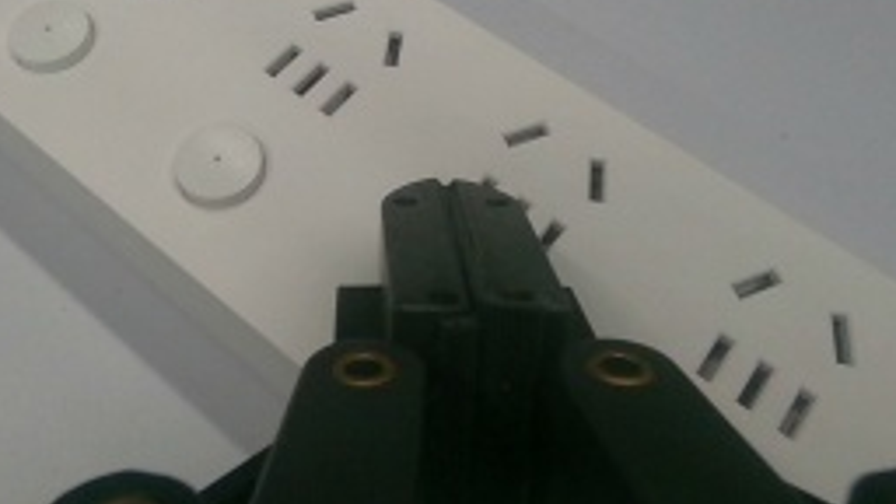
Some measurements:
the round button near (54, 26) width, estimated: 1.5 cm
